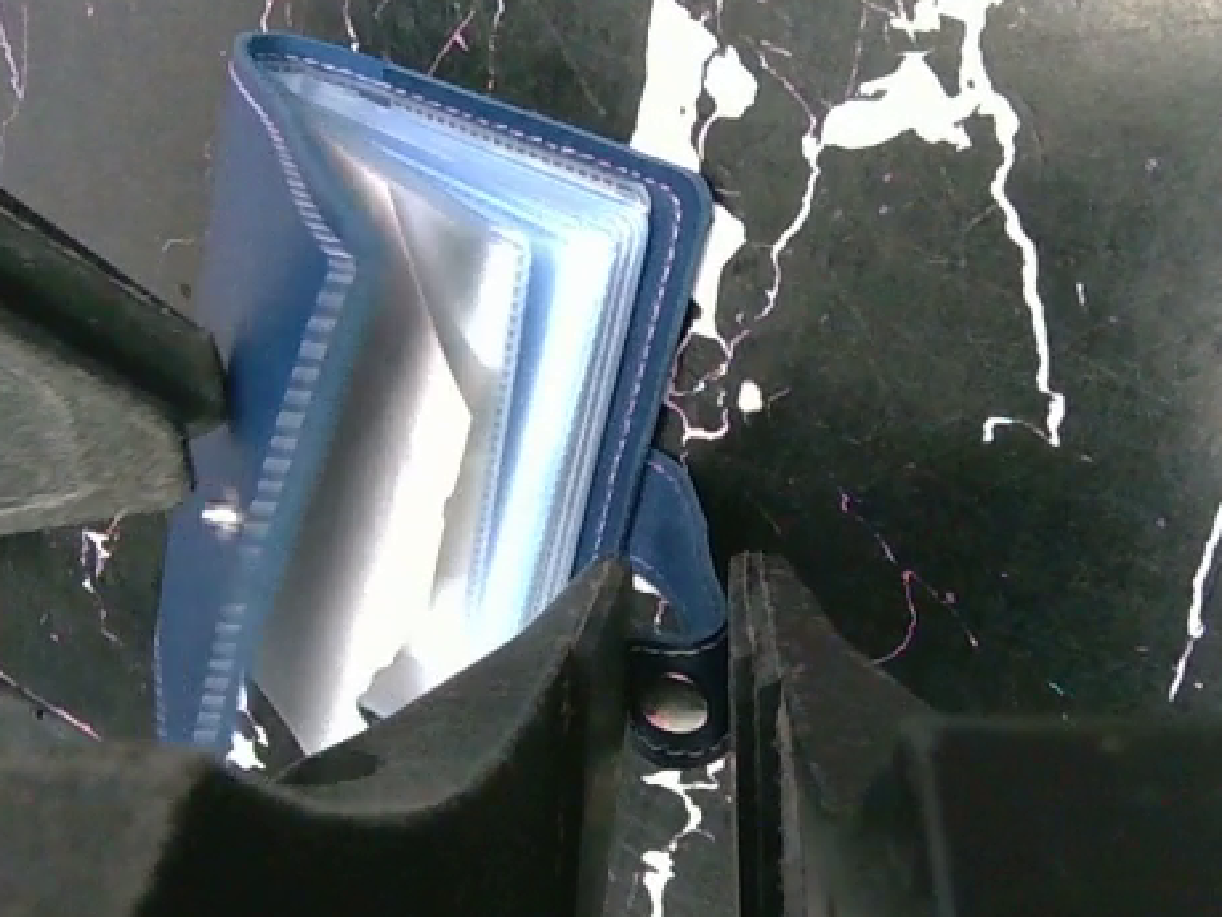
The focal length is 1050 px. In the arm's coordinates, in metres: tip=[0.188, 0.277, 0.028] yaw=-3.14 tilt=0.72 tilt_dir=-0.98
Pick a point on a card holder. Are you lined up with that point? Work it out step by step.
Card holder: pixel (458, 418)
Where the gripper would land if it went straight down: (680, 571)
Gap right in the picture ≈ -0.033 m
Gap up in the picture ≈ 0.020 m
Picture right, in the arm's axes = (cos(yaw), sin(yaw)) = (cos(-3.14), sin(-3.14)) = (-1.000, -0.002)
Picture up, in the arm's axes = (-sin(yaw), cos(yaw)) = (0.002, -1.000)
Move = gap right × picture right + gap up × picture up = -0.033 × (-1.000, -0.002) + 0.020 × (0.002, -1.000) = (0.033, -0.020) m
Goal = tip + move = (0.188, 0.277) + (0.033, -0.020) = (0.221, 0.257) m
Length of the move = √(0.033² + (-0.020)²) = 0.039 m
Lined up (within 0.02 m)? 0.039 ≥ 0.02, so no
